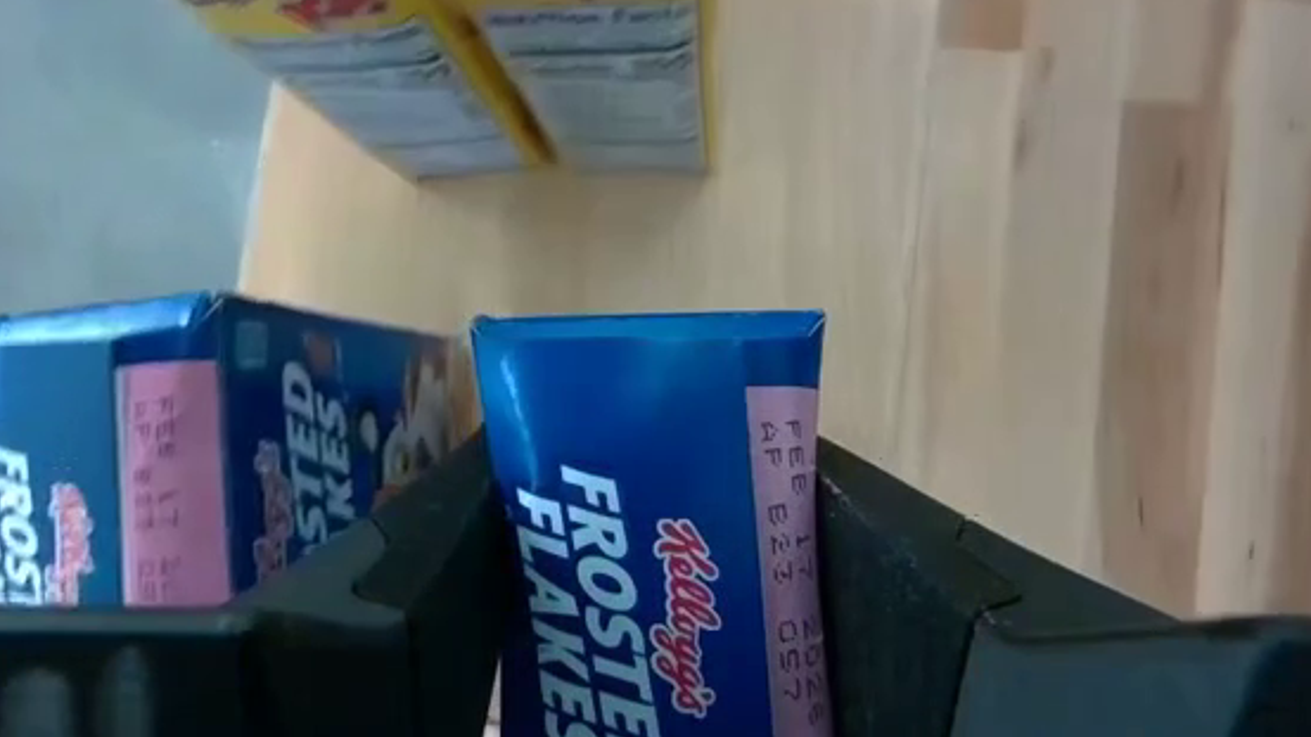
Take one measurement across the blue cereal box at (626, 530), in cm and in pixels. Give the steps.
Physical size ≈ 3.2 cm
Opposite edges: (512, 533), (813, 527)
Size in pixels = √((813 − 512)² + (533 − 527)²) = 301 px
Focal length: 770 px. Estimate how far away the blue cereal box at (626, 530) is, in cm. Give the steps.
Distance from the camera = focal length × physical size ÷ size in pixels = 770 × 3.2 ÷ 301 = 8.2 cm
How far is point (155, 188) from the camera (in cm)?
136.5
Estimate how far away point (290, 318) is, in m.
0.114
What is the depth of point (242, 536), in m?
0.100
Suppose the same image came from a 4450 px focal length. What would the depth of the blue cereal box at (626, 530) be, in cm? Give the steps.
Distance from the camera = focal length × physical size ÷ size in pixels = 4450 × 3.2 ÷ 301 = 47.3 cm
